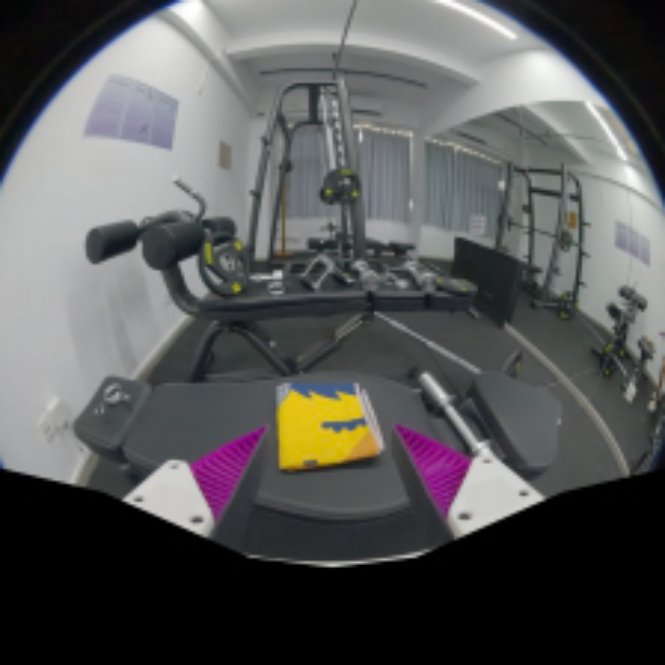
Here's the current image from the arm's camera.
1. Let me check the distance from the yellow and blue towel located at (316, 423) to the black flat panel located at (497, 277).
101.3in
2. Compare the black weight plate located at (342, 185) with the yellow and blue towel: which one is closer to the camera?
the yellow and blue towel
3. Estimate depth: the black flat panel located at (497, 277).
88.1in
